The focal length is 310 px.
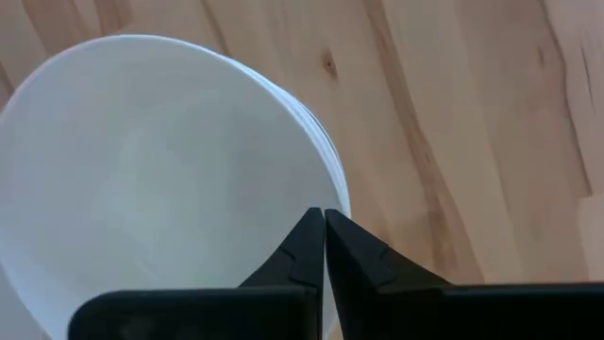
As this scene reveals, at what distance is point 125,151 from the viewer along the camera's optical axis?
152mm

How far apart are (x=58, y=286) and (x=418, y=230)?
23.3 centimetres

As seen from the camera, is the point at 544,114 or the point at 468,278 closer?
the point at 544,114

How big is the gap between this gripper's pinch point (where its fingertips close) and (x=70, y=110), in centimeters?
12.3

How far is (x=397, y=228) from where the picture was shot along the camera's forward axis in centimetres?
24.5

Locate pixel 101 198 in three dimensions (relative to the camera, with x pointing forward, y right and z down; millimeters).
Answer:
(156, -102, 15)

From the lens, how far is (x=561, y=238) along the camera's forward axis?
0.230 meters

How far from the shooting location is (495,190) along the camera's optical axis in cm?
23.0

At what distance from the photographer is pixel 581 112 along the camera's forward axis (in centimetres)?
21.2

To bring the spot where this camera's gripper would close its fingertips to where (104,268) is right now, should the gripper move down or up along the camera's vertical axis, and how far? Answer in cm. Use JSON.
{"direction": "down", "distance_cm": 3.4}

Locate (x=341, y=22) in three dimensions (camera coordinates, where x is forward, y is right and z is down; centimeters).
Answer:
(22.1, 2.9, -10.6)

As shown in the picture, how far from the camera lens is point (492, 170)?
0.227m

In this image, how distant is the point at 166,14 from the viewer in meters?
0.235

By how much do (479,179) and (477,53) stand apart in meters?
0.091

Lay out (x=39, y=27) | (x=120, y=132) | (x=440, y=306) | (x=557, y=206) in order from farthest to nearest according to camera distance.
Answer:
1. (x=39, y=27)
2. (x=557, y=206)
3. (x=120, y=132)
4. (x=440, y=306)

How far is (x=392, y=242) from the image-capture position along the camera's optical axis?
0.248 meters

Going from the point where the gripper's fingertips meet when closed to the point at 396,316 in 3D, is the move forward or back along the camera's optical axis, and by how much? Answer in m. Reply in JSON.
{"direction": "back", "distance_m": 0.057}

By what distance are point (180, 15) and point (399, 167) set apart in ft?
0.669

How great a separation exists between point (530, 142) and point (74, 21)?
1.192 feet

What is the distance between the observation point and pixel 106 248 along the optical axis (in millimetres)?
161

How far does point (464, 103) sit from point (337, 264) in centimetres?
18.7

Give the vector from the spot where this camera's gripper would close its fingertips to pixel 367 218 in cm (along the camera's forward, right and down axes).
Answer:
(13.8, 4.3, 2.1)

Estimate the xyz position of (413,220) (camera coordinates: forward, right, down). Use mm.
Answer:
(242, 89, 40)

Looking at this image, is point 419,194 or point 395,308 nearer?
point 395,308

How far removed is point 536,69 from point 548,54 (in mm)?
12

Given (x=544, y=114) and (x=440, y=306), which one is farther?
(x=544, y=114)

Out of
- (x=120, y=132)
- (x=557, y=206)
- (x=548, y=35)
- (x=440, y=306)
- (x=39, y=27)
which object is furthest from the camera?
(x=39, y=27)
